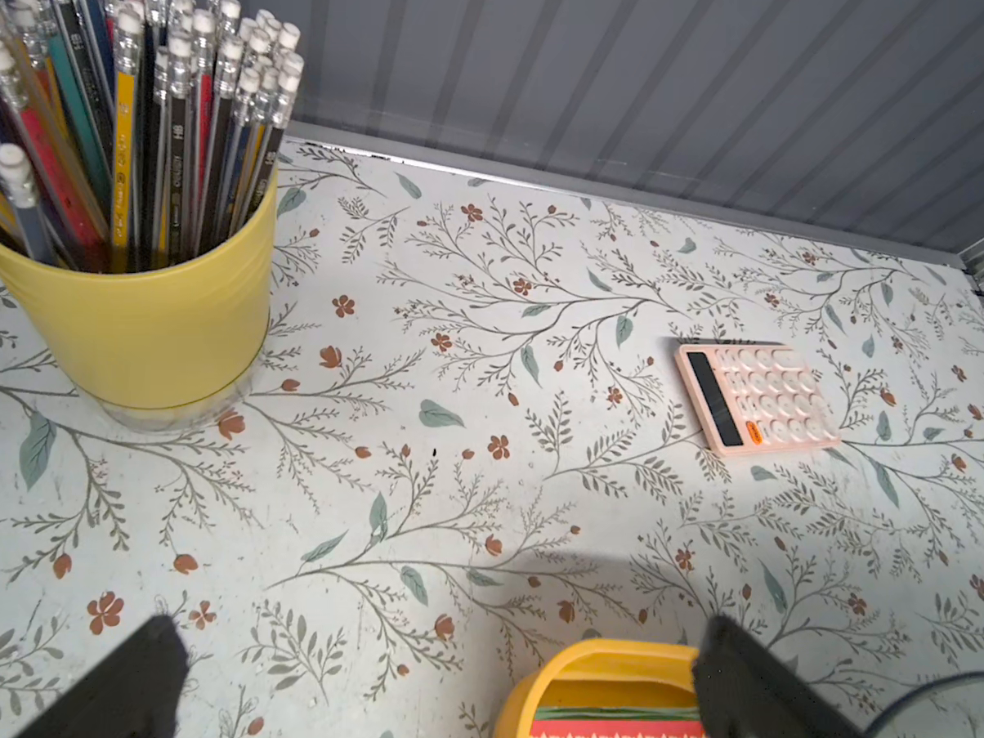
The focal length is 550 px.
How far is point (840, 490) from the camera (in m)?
0.429
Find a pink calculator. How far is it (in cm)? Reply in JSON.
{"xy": [762, 408], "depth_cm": 42.7}
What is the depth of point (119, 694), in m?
0.077
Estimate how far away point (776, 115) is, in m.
0.504
